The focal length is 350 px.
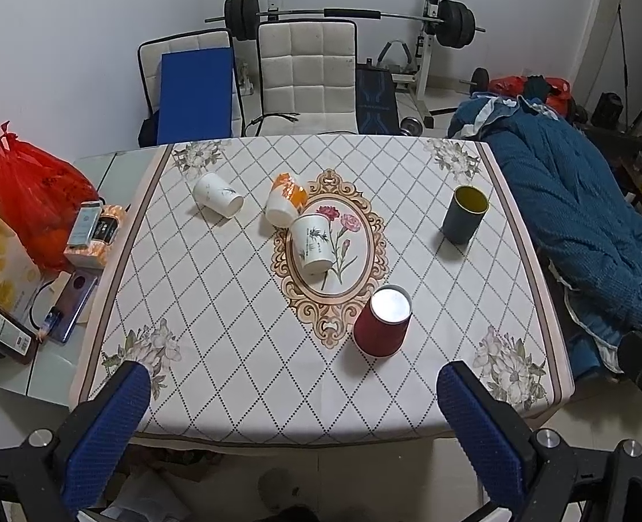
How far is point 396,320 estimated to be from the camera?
45.7 centimetres

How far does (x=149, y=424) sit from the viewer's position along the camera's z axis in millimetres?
457

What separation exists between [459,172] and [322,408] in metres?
0.619

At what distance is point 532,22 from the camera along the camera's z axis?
1814 mm

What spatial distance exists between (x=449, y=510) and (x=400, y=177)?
1091 mm

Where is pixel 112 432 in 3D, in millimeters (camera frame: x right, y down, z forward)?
(-58, 49, 78)

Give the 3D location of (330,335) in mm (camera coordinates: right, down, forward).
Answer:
(15, 119, 554)

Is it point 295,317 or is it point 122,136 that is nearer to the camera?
point 295,317

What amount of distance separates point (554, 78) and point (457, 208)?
2497 millimetres

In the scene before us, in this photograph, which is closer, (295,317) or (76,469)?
(76,469)

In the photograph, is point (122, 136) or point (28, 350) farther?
point (122, 136)

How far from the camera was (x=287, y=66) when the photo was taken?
4.110 ft

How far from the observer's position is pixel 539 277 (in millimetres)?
624

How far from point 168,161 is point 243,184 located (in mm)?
231

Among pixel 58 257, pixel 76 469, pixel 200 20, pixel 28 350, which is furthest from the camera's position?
pixel 200 20

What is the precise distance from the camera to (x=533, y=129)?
1.484 meters

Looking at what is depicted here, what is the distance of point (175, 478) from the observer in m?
0.980

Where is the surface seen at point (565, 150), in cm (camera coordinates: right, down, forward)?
(123.0, -53.7, 137.8)

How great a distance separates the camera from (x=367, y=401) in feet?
1.621

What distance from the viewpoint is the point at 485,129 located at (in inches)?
64.06

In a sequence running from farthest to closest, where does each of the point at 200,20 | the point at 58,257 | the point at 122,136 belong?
1. the point at 200,20
2. the point at 122,136
3. the point at 58,257

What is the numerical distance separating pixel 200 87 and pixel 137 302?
944mm

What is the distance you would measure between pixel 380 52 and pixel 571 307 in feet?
6.595
